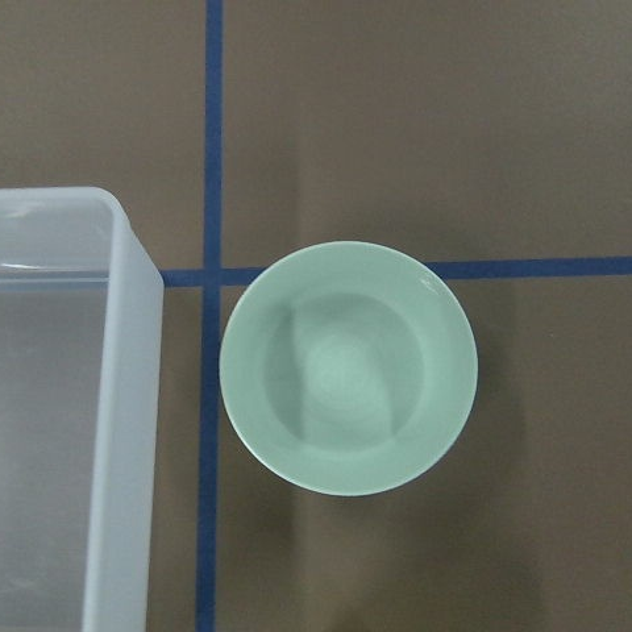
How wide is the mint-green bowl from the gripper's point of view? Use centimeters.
11.9
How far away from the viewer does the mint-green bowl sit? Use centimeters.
32.8
